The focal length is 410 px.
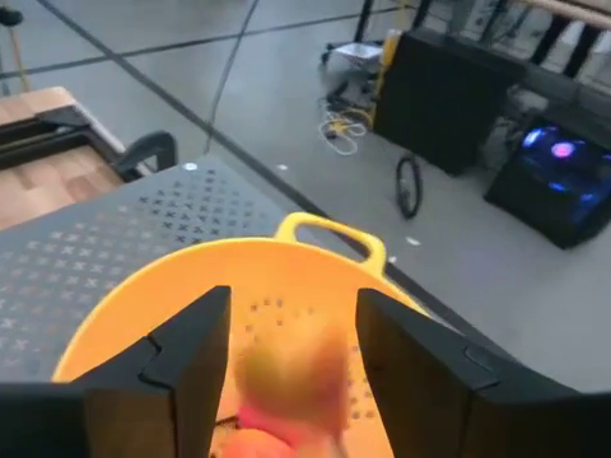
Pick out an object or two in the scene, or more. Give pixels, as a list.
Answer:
- small orange-red fruit [285, 373]

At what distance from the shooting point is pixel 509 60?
2.181 meters

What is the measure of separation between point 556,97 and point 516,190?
0.496m

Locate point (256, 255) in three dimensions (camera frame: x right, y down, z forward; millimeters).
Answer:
(-24, 13, 198)

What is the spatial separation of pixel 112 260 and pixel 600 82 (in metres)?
4.141

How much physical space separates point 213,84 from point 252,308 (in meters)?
2.746

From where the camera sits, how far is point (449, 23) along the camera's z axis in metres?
2.367

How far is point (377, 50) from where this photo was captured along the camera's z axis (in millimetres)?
3204

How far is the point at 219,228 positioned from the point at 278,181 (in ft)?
5.884

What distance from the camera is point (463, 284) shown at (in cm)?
180.7

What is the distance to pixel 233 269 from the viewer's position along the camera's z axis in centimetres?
19.7

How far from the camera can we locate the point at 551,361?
1.615 m

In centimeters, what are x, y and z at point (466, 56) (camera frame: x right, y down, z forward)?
(78.3, -84.7, 211.0)

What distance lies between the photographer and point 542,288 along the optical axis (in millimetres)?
1902

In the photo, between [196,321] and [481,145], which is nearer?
[196,321]

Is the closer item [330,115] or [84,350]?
[84,350]

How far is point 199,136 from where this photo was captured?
221.7 centimetres

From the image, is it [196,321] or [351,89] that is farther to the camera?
[351,89]
